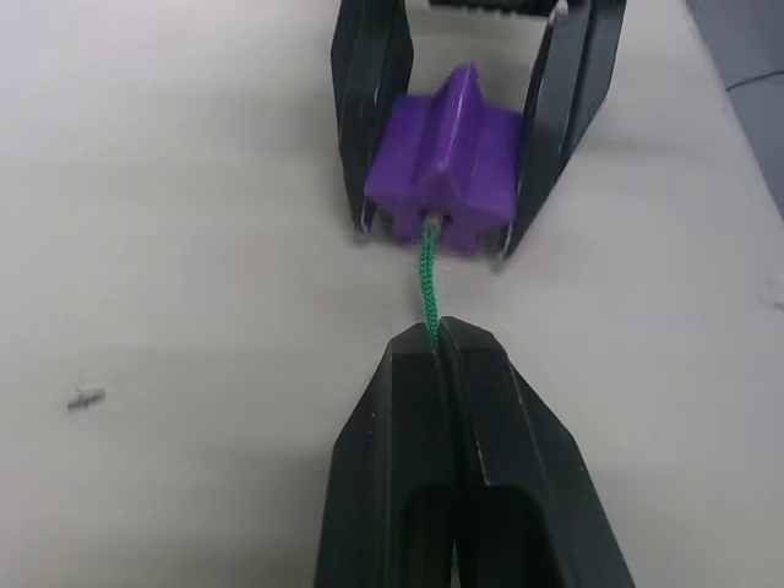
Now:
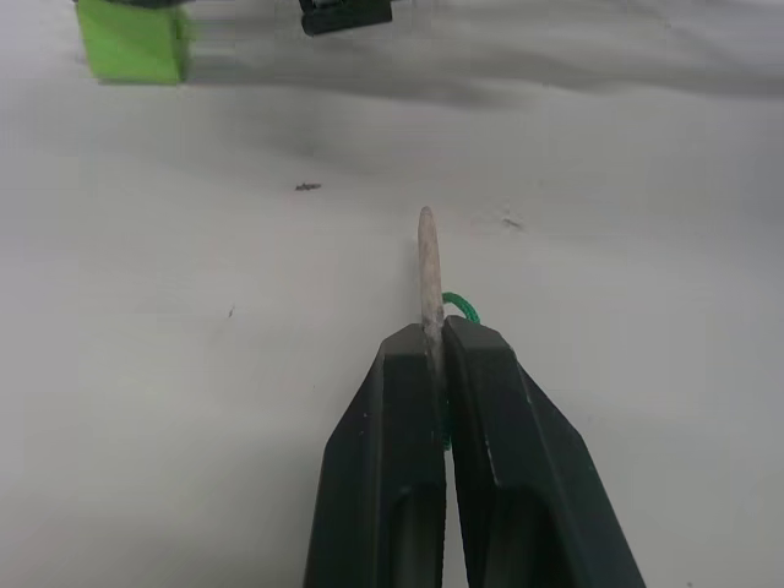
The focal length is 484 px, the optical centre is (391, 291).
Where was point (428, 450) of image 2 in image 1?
on the gripper
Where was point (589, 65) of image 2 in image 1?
hidden
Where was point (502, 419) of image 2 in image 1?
on the gripper
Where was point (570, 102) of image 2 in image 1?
hidden
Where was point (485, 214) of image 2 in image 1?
hidden
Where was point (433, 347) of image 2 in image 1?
on the gripper
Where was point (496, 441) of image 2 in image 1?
on the gripper
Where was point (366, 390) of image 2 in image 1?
on the gripper
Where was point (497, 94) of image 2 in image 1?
hidden
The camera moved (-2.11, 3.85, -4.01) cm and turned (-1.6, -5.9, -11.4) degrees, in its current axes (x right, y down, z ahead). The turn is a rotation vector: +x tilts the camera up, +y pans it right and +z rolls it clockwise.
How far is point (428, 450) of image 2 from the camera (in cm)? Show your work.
Match in image 1: it moves with the camera, so can't triangulate
Depth by eye ≈ 6.1 cm
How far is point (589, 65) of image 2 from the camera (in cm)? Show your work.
Match in image 1: hidden, so can't triangulate
Depth by eye ≈ 19.9 cm
